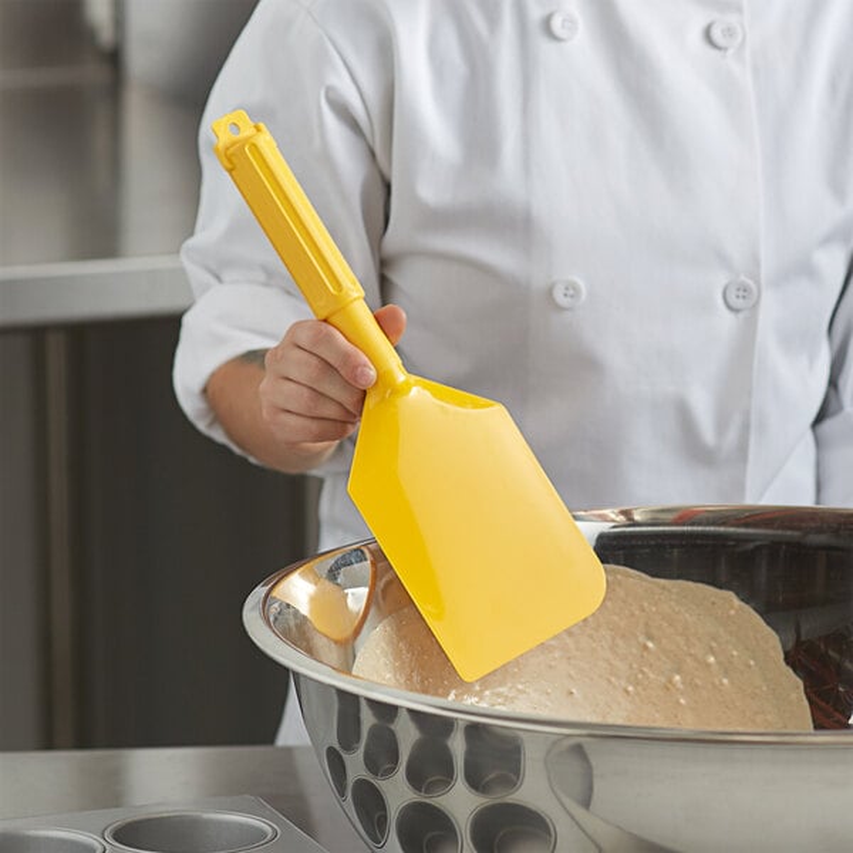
Check whether the yellow paddle scraper lies at a greater depth than pixel (330, 683).
Options: No | Yes
Answer: Yes
Need to know if pixel (819, 322) is further from the camera than the yellow plastic handle.
Options: Yes | No
Answer: Yes
Distance of pixel (552, 228) from the lens?
Options: 1.7 metres | 0.9 metres | 0.5 metres
Answer: 1.7 metres
Guess how far pixel (806, 437) is from the lens.
Options: 3.7 metres | 1.3 metres | 1.8 metres | 2.6 metres
Answer: 1.8 metres
Pixel (819, 322) from the yellow paddle scraper at pixel (431, 457), distance?
Options: 0.2 metres | 1.1 metres | 0.5 metres | 2.4 metres
Answer: 0.5 metres
how far between pixel (330, 683) and the yellow plastic handle at pixel (300, 238)
Options: 0.3 metres | 0.2 metres
Answer: 0.3 metres
